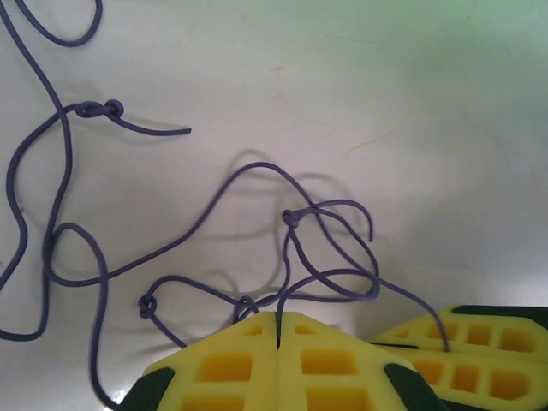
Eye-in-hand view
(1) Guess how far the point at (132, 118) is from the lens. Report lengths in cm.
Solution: 11.1
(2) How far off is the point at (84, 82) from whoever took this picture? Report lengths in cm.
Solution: 10.6
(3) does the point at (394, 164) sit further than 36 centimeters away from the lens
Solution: no
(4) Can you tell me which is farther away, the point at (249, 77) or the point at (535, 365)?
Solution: point at (249, 77)
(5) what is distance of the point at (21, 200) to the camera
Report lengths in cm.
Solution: 9.9
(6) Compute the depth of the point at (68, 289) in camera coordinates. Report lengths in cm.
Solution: 10.4
